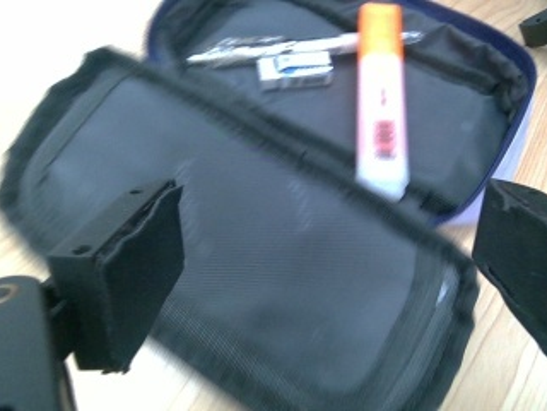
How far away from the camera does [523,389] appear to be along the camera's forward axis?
15.9 cm

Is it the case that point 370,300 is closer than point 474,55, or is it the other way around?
point 370,300

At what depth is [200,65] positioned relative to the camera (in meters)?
0.237

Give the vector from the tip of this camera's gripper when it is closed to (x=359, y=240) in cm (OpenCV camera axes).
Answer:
(1.8, 1.3, 4.9)

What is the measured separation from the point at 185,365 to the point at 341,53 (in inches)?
7.92

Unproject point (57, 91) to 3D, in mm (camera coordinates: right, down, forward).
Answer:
(-105, -55, 190)

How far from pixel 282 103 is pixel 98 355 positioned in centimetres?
17.9

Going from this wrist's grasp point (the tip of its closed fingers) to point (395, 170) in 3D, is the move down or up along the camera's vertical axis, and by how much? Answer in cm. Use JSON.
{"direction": "up", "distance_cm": 2.0}

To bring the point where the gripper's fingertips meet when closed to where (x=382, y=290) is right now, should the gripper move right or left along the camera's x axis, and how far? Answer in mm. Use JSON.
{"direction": "right", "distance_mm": 26}

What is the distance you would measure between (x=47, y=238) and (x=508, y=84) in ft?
0.849

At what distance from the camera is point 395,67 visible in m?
0.210

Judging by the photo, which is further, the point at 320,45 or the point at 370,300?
the point at 320,45

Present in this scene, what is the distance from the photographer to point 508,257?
0.083 meters

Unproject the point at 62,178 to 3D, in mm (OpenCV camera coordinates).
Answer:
(-97, -12, 180)

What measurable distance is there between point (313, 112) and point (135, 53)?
0.417 feet

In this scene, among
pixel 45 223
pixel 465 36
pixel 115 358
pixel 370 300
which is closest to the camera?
pixel 115 358

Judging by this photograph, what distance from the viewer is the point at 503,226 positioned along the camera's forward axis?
8.4 cm

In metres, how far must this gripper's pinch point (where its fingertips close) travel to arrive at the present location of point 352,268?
0.056

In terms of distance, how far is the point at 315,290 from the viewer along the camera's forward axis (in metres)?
0.158

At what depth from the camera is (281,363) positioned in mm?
154

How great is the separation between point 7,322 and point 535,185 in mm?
244

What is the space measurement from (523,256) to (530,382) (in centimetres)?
12.5

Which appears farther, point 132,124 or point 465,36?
point 465,36

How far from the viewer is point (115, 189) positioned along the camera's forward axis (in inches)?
6.95

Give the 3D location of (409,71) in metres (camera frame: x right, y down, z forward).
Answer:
(0.087, -0.086, 0.229)

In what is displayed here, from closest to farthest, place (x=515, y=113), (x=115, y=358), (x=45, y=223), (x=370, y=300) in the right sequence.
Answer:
1. (x=115, y=358)
2. (x=370, y=300)
3. (x=45, y=223)
4. (x=515, y=113)

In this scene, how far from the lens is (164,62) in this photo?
213 millimetres
